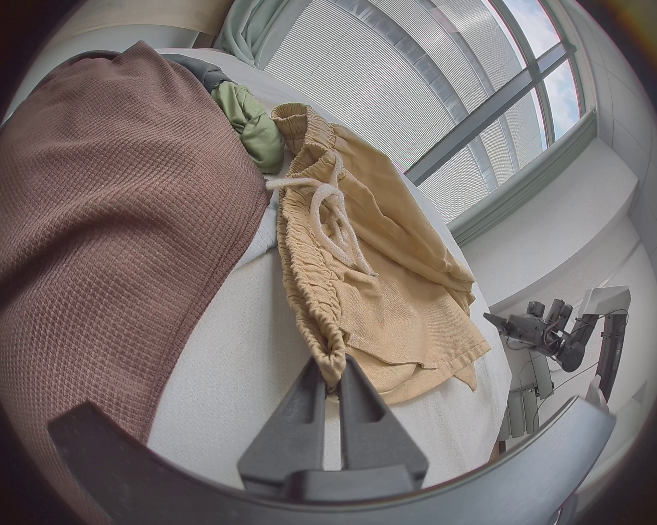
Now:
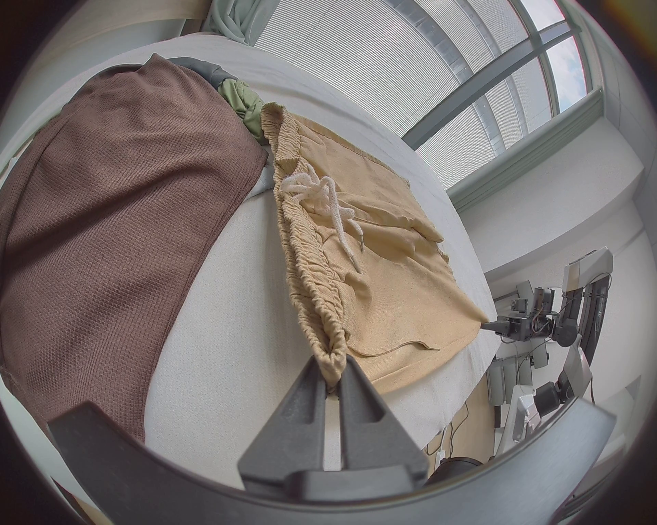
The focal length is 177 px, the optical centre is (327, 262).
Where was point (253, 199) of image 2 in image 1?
[244, 269]
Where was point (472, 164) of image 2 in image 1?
[468, 201]
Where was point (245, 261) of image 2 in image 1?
[233, 408]
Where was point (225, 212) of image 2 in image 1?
[185, 314]
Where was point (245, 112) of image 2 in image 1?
[245, 125]
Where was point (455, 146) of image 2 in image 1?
[452, 184]
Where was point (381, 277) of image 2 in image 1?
[425, 369]
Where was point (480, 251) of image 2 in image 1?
[478, 287]
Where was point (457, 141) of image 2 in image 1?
[454, 179]
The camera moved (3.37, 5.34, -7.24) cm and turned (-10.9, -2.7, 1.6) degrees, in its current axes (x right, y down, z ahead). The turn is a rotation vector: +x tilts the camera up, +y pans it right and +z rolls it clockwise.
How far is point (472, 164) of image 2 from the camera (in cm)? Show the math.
Match in image 1: (468, 201)
Lens distortion: too large to triangulate
Estimated depth ≈ 127.7 cm
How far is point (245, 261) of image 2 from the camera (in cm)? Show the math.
Match in image 1: (233, 408)
Lens distortion: too large to triangulate
Estimated depth ≈ 14.3 cm
